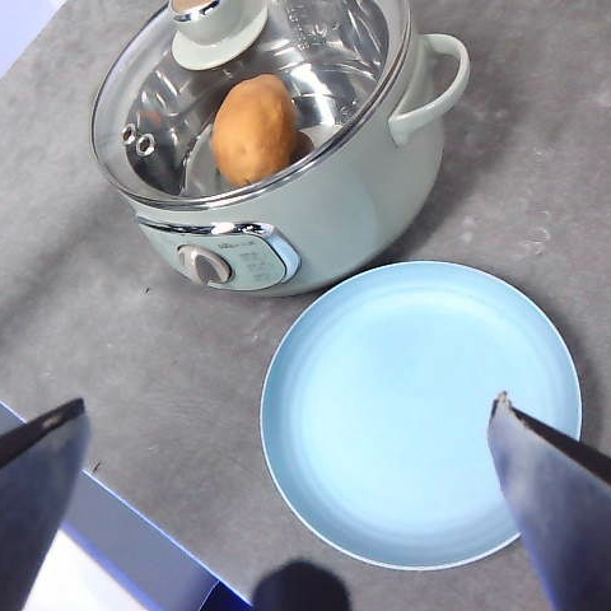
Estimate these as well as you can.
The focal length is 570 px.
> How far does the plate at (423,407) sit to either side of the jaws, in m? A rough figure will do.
I'd say 0.09 metres right.
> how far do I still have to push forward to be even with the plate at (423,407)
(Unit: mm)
Approx. 211 millimetres.
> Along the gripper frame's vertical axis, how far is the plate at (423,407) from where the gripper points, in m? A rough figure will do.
Shift 0.13 metres down.
